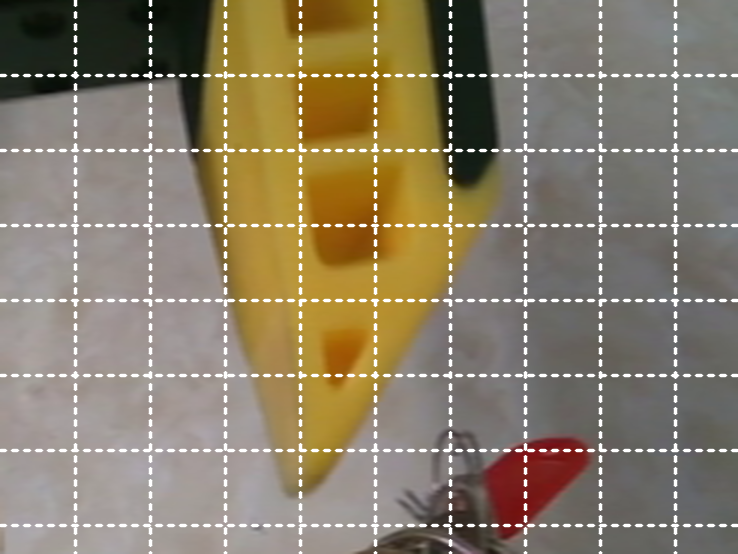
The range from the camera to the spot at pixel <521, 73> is 0.467 m.
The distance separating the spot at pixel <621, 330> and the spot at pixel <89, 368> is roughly 0.209 m.
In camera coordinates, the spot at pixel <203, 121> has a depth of 0.127 m.
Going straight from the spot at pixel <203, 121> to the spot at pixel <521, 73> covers 0.362 m.
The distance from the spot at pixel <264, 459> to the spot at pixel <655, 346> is 0.155 m.
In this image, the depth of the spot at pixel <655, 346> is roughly 0.358 m.
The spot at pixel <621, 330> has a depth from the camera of 0.362 m.
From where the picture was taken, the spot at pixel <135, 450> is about 0.322 m away.
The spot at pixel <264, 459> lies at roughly 0.321 m from the camera.
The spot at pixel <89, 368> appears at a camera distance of 0.346 m.
